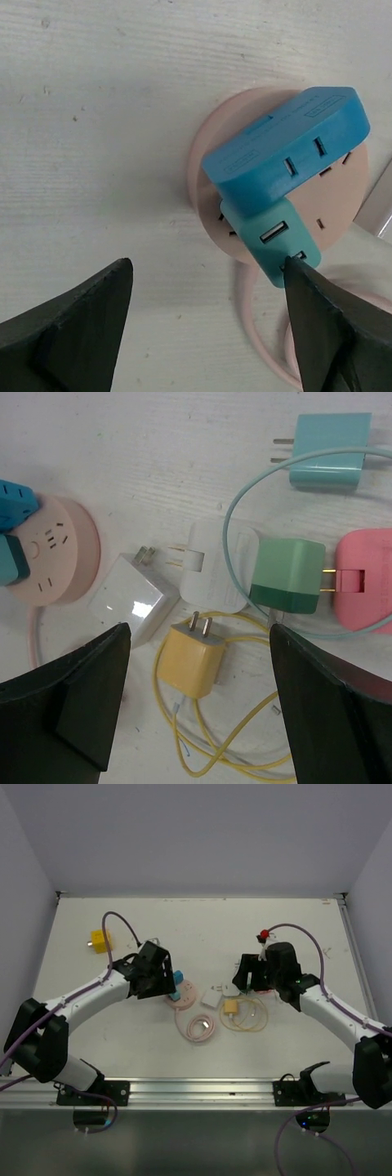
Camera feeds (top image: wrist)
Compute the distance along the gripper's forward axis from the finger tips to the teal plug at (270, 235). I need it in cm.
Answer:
0.6 centimetres
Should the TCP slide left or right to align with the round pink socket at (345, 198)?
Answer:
Right
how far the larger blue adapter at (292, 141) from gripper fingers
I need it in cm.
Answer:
6.1 centimetres
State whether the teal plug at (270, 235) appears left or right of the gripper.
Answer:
Right
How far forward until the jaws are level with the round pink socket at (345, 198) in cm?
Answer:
5.7 centimetres
